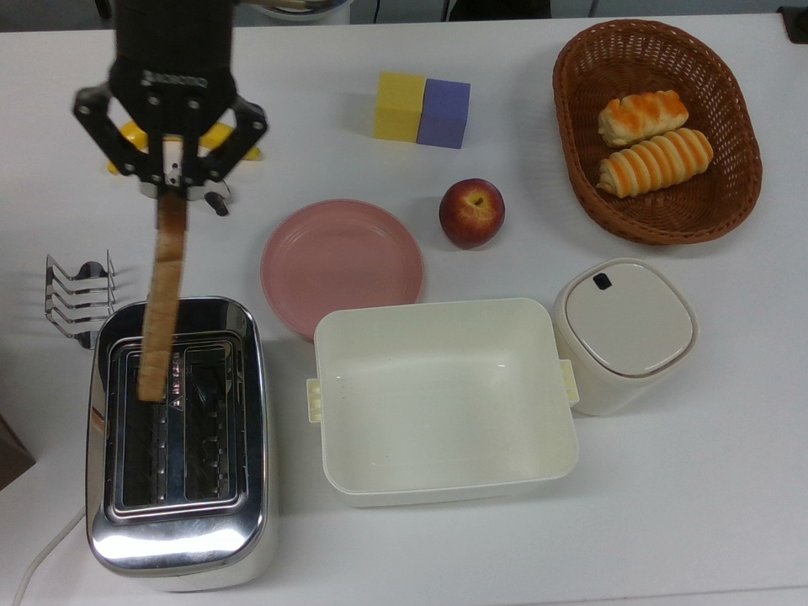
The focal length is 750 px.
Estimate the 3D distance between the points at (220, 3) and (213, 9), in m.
0.007
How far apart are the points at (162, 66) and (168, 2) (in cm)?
3.9
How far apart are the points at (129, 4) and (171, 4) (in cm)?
2.7
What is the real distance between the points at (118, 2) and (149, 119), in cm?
7.5
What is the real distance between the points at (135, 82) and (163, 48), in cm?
4.4
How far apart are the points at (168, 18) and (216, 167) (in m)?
0.113
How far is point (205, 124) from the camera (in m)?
0.512
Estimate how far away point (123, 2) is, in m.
0.449
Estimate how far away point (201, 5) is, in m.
0.446
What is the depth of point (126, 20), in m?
0.453
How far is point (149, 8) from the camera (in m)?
0.443
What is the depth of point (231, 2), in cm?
46.6
